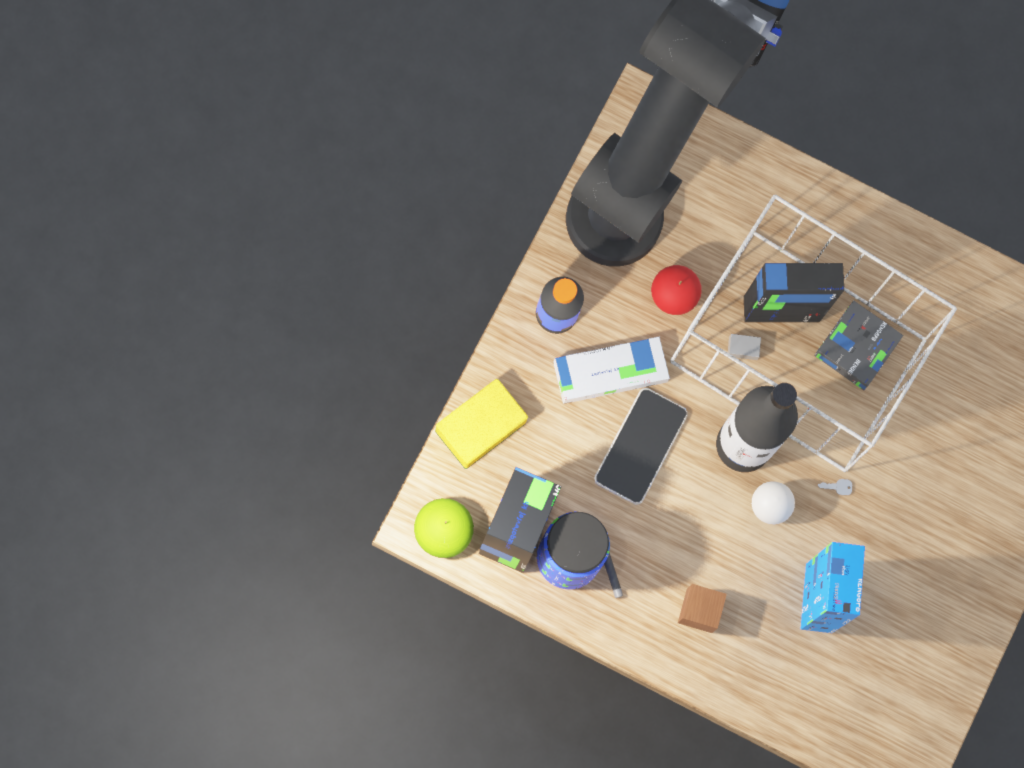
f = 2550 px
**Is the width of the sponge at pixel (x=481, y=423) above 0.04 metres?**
Yes

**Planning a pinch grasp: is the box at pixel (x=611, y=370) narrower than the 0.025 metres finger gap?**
No

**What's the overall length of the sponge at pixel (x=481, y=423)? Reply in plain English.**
Estimated 0.11 metres.

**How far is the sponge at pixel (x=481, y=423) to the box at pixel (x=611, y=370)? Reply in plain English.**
roughly 0.19 metres

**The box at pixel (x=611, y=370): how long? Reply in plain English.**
It measures roughly 0.15 metres.

